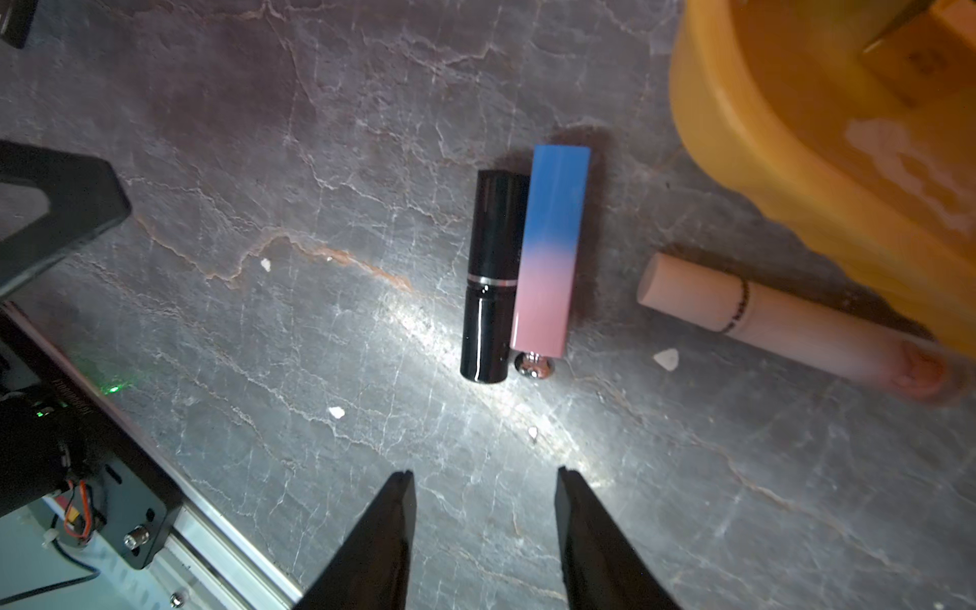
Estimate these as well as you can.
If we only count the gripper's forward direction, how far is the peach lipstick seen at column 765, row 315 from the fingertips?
33 mm
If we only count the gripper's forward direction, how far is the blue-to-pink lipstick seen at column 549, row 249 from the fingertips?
53 mm
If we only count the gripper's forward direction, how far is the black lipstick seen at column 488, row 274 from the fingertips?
55 mm
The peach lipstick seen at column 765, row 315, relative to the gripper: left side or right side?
Right
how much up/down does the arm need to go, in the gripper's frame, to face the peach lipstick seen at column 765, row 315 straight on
34 mm up
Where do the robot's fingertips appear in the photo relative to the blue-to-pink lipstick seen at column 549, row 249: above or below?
Below
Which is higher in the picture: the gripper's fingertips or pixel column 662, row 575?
The gripper's fingertips
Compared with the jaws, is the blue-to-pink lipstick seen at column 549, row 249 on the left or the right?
Right
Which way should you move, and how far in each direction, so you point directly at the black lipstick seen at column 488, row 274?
2 mm right, 38 mm up
